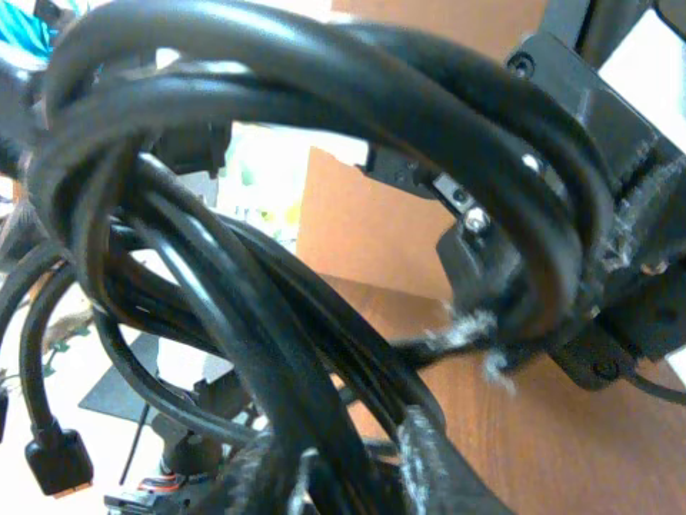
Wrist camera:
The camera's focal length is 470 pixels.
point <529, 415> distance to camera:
72.7 centimetres
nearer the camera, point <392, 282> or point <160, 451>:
point <160, 451>
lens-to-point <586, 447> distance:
68.3 centimetres
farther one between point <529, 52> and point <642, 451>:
point <642, 451>
